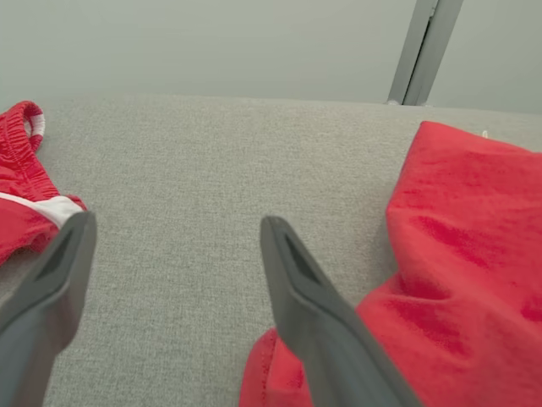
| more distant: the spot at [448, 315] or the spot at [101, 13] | spot at [101, 13] |
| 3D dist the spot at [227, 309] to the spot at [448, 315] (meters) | 0.101 |
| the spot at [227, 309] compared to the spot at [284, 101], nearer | spot at [227, 309] |
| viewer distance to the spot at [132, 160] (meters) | 0.330 |
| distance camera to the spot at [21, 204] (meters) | 0.199 |
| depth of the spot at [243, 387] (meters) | 0.193 |
